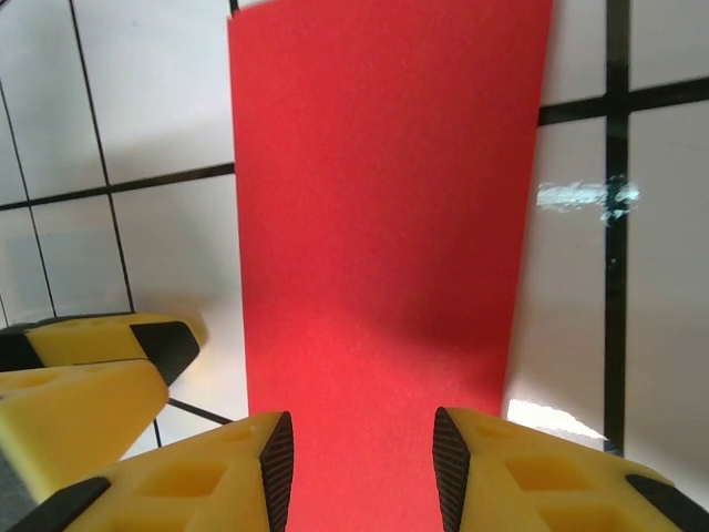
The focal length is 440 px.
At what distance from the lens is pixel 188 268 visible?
17.4 centimetres

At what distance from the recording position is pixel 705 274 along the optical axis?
7.9 cm

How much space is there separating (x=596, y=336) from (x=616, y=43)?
0.186 feet

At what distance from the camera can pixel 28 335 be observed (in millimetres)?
164

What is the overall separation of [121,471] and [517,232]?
0.087m

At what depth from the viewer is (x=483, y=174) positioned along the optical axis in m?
0.098

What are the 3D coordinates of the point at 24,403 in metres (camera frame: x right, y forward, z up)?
(-0.078, 0.102, -0.031)

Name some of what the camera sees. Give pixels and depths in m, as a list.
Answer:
- paper [382, 221]: 0.116 m

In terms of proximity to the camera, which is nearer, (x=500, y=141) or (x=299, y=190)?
(x=500, y=141)

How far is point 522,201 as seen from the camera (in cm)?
9.4

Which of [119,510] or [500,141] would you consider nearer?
[119,510]

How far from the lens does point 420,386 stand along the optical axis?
0.394ft

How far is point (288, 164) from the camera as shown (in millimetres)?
131

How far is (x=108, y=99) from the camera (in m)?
0.183

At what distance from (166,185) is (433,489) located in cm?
14.4

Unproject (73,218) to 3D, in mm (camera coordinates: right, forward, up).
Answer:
(-146, 226, 27)

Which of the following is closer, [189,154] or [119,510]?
[119,510]

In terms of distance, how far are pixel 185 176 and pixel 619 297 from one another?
0.144m
